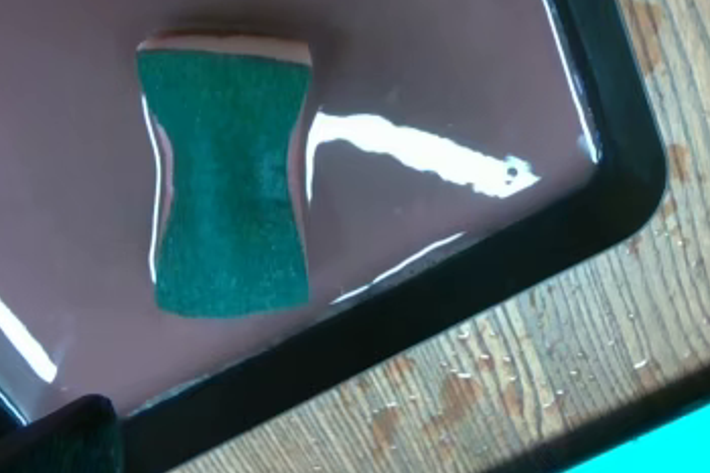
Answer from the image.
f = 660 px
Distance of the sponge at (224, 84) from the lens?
0.200 meters

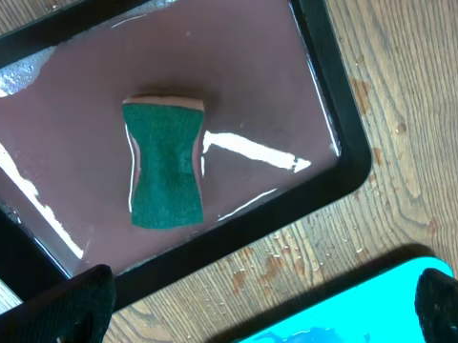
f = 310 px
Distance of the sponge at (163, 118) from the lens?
0.200 meters

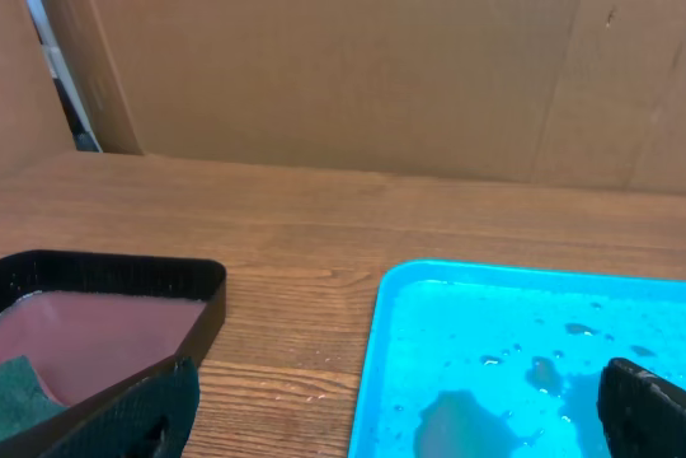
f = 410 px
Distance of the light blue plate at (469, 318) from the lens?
0.348 meters

